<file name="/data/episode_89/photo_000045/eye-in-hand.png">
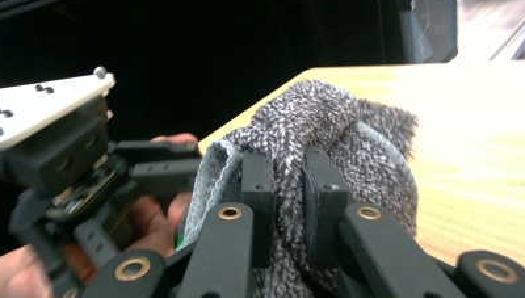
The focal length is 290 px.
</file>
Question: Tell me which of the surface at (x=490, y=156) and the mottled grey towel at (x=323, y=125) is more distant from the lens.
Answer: The surface at (x=490, y=156)

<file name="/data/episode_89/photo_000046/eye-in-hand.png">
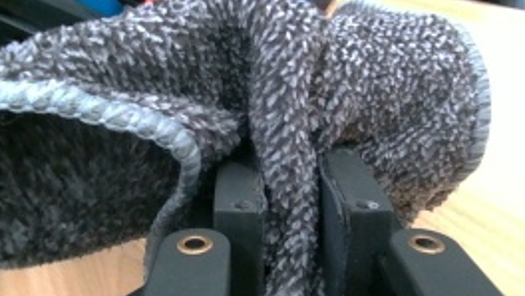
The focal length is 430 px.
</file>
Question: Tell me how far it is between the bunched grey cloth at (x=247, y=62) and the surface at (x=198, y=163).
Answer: 24mm

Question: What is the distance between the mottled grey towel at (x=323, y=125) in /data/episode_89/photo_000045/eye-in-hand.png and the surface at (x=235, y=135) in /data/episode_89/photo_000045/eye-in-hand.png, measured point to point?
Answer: 38mm

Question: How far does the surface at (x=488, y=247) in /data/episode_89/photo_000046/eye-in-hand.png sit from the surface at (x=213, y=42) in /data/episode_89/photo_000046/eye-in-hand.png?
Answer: 185mm

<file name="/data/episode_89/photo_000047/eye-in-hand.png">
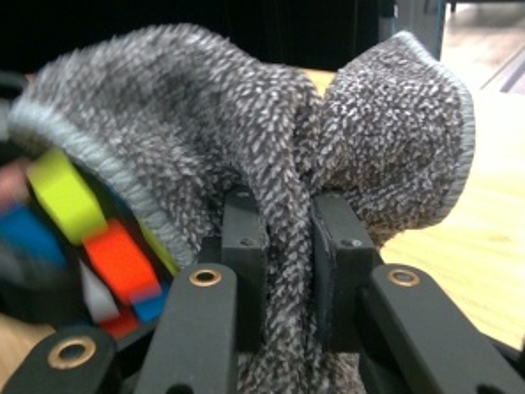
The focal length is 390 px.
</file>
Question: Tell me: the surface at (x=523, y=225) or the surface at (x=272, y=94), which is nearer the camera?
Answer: The surface at (x=272, y=94)

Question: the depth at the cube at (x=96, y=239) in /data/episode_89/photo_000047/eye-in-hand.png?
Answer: 105mm

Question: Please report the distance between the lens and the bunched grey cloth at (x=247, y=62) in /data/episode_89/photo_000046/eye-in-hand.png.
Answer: 90mm

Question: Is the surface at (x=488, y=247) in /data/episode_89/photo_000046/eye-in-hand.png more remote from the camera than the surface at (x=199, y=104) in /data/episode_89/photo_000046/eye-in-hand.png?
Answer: Yes

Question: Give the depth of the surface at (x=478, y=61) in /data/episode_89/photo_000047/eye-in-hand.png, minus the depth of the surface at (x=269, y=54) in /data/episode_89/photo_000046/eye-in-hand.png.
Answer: 2048mm

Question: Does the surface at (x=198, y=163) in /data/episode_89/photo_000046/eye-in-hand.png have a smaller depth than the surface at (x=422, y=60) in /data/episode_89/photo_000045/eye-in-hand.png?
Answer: Yes

